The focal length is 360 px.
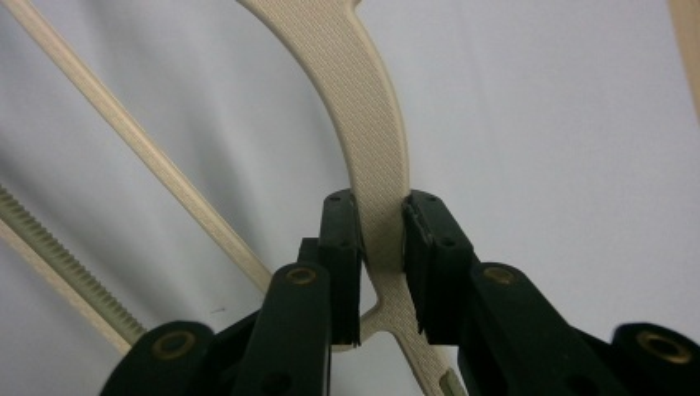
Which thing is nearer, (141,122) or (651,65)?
(141,122)

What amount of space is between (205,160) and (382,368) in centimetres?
12.8

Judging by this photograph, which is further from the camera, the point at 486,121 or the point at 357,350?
the point at 486,121

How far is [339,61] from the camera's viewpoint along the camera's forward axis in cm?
7.6

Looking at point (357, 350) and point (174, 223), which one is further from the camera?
point (357, 350)

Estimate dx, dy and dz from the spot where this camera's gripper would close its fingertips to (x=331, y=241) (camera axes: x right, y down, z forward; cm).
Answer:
(-1.3, 0.3, -3.7)

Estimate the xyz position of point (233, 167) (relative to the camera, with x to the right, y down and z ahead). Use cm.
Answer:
(-5.1, -1.3, 15.8)

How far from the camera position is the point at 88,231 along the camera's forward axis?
13.8cm

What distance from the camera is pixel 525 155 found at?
217 mm

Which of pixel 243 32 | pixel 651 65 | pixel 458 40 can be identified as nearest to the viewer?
pixel 243 32

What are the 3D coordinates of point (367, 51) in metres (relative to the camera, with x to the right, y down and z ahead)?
(0.004, -0.031, 0.076)

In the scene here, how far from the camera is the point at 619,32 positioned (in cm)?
25.5

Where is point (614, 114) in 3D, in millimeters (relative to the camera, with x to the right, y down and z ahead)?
(185, -58, 248)

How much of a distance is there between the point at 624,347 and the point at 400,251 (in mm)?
48

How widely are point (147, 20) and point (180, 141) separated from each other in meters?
0.05

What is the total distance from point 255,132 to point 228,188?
0.03 m

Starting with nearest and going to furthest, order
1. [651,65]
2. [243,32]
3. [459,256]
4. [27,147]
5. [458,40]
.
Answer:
[459,256] → [27,147] → [243,32] → [458,40] → [651,65]

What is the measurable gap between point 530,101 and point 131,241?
0.23 meters

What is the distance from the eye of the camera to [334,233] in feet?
0.26

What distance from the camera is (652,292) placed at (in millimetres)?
249

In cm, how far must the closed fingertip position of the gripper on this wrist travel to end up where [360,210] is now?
2.7

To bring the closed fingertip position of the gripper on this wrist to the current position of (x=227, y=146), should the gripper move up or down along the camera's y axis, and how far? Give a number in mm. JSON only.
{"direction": "up", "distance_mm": 29}

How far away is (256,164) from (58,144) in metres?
0.07

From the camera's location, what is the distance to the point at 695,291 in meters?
0.27

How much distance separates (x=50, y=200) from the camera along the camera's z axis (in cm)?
13.4

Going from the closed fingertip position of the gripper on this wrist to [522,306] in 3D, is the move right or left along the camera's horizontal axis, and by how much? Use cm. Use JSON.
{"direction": "right", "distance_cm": 2.1}

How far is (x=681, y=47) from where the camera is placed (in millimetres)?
278
